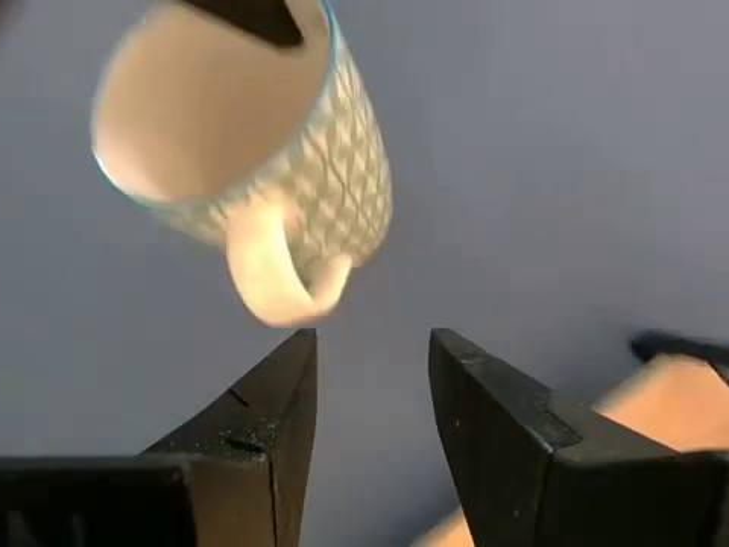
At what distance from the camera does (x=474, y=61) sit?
273 millimetres

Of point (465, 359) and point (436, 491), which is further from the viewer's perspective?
point (436, 491)

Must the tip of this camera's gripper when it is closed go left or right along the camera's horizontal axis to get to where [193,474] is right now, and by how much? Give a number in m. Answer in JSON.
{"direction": "left", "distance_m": 0.018}

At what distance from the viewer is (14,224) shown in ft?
1.021

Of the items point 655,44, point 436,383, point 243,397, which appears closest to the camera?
point 243,397

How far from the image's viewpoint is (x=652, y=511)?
4.3cm

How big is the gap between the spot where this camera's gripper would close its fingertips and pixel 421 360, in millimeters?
170

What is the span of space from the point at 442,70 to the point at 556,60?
5.9 centimetres

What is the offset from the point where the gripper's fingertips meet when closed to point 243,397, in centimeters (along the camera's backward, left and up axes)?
(3.6, 2.3, 0.0)

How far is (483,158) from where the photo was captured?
27.2 centimetres

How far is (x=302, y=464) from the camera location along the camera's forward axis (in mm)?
85

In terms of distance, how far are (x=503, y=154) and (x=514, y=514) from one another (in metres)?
0.230

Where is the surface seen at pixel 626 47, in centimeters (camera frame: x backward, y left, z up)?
(-26.2, -13.6, 11.7)

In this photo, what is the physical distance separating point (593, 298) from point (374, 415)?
0.132m

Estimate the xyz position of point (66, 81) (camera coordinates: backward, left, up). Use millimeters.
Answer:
(-307, 192, 124)

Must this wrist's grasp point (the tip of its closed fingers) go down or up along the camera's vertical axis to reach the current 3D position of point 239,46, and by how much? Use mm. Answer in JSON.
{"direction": "up", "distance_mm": 99}

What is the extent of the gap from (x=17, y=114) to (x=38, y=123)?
18 mm

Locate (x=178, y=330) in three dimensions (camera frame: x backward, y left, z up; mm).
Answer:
(-295, 113, -34)

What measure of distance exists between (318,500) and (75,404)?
0.165 meters

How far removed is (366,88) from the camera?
28.1 cm

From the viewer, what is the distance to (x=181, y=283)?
294 millimetres

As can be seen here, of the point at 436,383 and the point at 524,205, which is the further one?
the point at 524,205

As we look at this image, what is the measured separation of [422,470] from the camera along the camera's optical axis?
27.5 centimetres

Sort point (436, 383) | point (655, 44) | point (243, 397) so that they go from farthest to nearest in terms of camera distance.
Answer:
point (655, 44) → point (436, 383) → point (243, 397)

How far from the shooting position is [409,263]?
276 mm

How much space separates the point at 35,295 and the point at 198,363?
121mm
